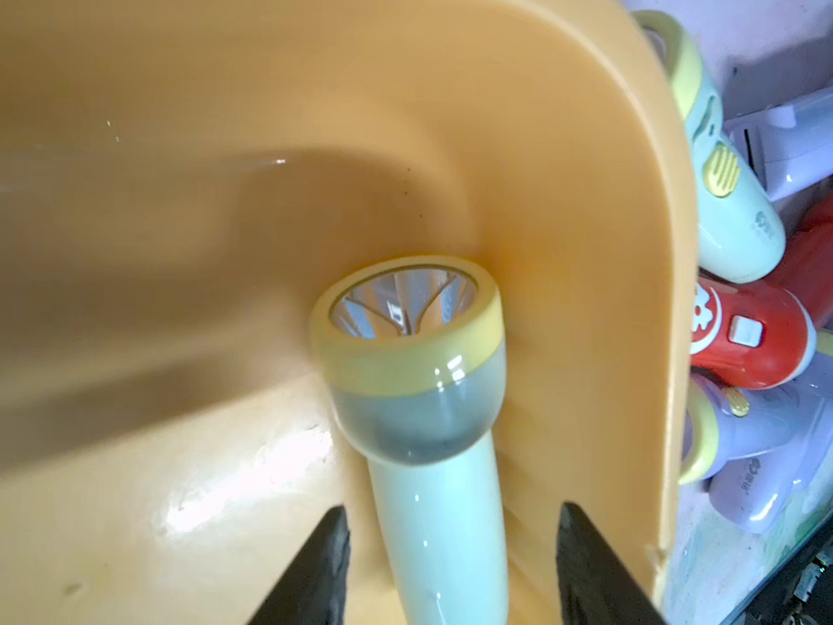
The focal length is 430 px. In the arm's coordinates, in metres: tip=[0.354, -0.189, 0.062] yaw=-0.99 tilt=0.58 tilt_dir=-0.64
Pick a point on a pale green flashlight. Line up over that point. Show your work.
Pale green flashlight: pixel (439, 493)
Spot straight below the gripper: (371, 400)
Gap right in the image ≈ 0.004 m
Gap up in the image ≈ -0.006 m
Image right, in the arm's axes = (cos(yaw), sin(yaw)) = (cos(-0.99), sin(-0.99)) = (0.549, -0.836)
Image up, in the arm's axes = (-sin(yaw), cos(yaw)) = (0.836, 0.549)
Move = gap right · image right + gap up · image up = 0.004 · (0.549, -0.836) + (-0.006) · (0.836, 0.549) = (-0.003, -0.007) m
Goal = tip + move = (0.354, -0.189) + (-0.003, -0.007) = (0.351, -0.196) m
Distance to move = √((-0.003)² + (-0.007)²) = 0.008 m
Lined up to begin with (within 0.02 m)? 0.008 < 0.02, so yes
